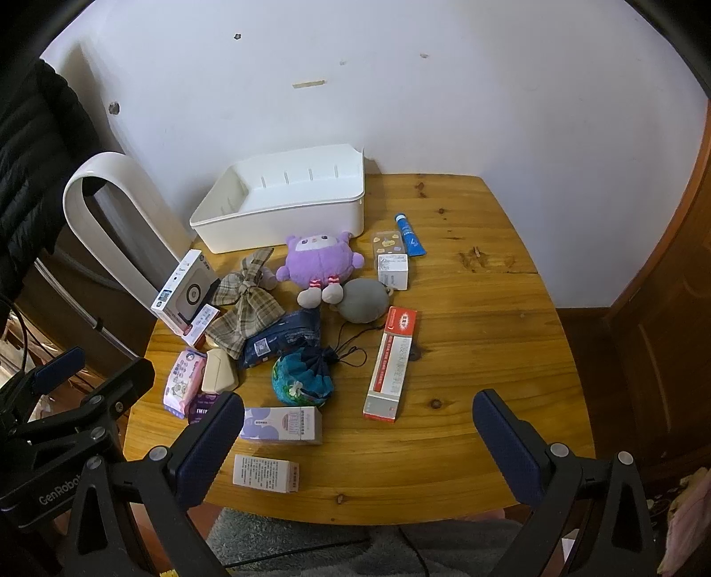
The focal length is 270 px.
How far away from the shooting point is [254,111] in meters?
0.443

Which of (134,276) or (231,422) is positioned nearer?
(231,422)

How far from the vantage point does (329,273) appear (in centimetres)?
34.9

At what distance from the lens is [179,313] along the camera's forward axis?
34.0 centimetres

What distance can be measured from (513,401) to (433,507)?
5.96 inches

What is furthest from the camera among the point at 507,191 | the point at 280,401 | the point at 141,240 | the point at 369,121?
the point at 141,240

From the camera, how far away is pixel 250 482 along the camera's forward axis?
0.218 meters

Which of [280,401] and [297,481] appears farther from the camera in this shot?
[280,401]

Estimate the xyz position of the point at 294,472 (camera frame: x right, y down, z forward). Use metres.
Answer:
(-0.065, 0.164, 0.237)

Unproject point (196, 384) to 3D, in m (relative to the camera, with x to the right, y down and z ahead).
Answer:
(-0.212, 0.097, 0.304)

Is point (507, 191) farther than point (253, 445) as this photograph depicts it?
Yes

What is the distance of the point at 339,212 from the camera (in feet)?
1.303

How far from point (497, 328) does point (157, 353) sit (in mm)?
514

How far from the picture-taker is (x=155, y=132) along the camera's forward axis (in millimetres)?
428

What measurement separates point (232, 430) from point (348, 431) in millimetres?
203

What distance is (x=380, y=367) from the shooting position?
0.291m

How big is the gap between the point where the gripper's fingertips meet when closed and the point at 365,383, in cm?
18.4

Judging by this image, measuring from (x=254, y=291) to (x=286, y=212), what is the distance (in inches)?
5.68

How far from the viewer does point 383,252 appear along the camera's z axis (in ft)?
1.262

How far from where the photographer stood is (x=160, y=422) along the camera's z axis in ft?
0.940

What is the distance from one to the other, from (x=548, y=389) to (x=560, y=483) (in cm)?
29.3

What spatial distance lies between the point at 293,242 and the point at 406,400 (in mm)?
270

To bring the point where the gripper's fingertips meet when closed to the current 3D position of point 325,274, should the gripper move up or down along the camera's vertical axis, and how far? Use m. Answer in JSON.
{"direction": "up", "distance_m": 0.083}

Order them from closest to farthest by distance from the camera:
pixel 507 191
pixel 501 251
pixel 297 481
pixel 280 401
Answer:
pixel 297 481, pixel 280 401, pixel 501 251, pixel 507 191

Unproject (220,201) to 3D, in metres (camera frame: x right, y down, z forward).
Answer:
(-0.291, -0.231, 0.494)

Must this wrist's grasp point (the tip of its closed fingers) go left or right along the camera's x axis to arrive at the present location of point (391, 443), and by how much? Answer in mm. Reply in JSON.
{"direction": "right", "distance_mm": 34}

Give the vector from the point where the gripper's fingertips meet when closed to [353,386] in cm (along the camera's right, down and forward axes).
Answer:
(-0.6, 5.1, 17.7)
